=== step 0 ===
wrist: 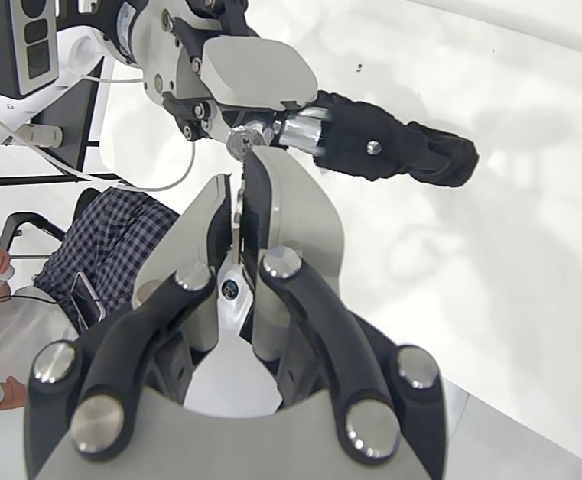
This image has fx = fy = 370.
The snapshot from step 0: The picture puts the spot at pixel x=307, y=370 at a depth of 0.082 meters.
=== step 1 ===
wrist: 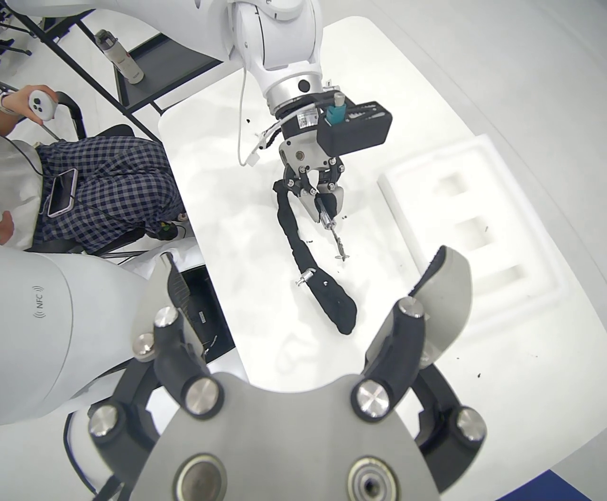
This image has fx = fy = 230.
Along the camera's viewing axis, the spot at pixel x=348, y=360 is 0.395 meters out.
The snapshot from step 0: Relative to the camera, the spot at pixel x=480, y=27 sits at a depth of 0.355 meters.
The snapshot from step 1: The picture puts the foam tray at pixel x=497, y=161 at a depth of 0.392 meters.
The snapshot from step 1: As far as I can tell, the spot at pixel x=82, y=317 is 0.286 meters from the camera.
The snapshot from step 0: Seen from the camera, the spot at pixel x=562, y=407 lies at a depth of 0.395 meters.
